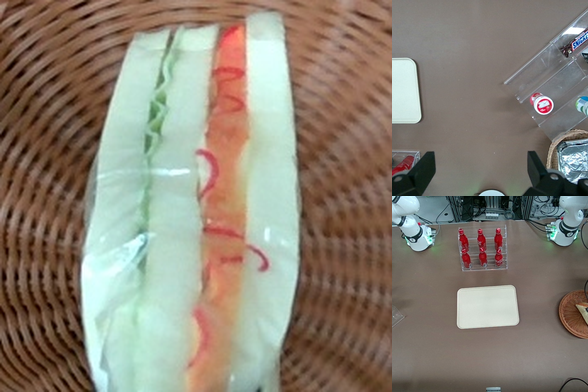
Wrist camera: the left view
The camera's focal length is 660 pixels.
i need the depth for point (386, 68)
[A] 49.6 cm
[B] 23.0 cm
[B]

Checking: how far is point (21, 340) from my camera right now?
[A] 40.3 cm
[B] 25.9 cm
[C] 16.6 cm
[B]

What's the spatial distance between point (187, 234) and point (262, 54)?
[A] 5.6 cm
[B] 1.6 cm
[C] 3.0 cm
[A]

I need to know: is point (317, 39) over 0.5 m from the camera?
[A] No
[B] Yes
[A]

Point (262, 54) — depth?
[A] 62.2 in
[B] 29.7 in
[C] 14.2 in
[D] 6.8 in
[D]

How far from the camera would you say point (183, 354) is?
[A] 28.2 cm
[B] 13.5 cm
[B]

